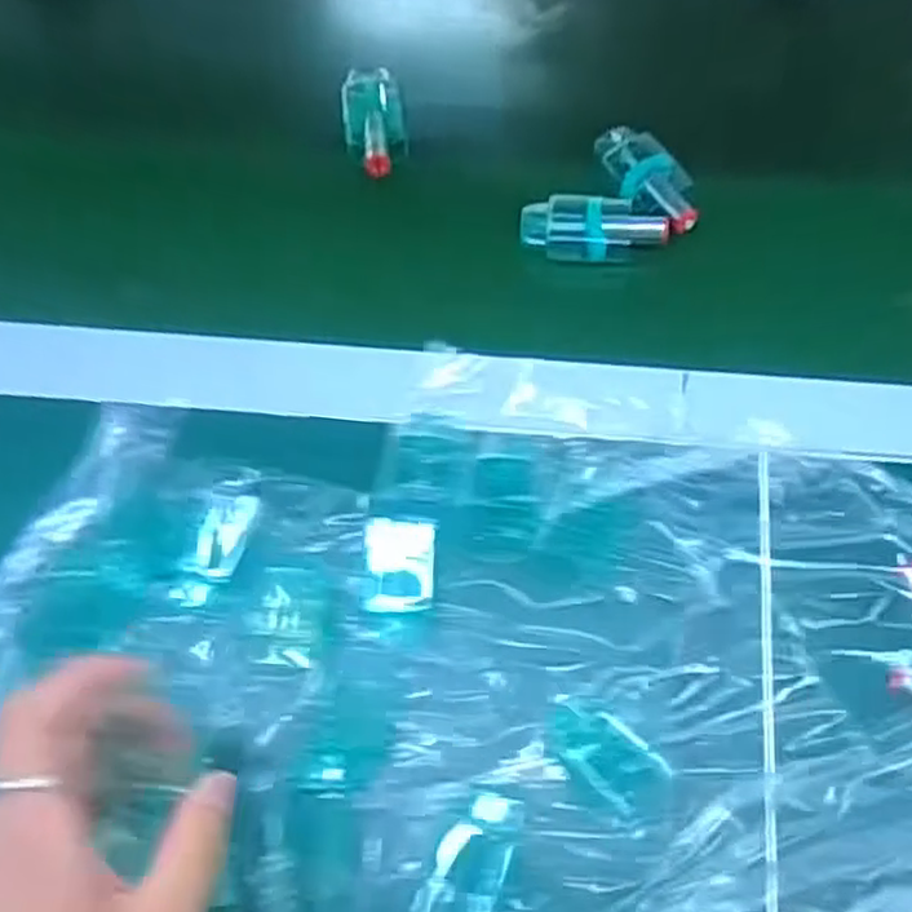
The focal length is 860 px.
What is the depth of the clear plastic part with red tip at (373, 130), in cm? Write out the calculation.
Opposite edges: (367, 69), (380, 179)
Physical span ~ 6.4 cm
Apparent span = sqrt((380 - 367)**2 + (179 - 69)**2) = 111 px
Depth = focal length * physical span / apparent span = 860 * 6.4 / 111 = 49.6 cm
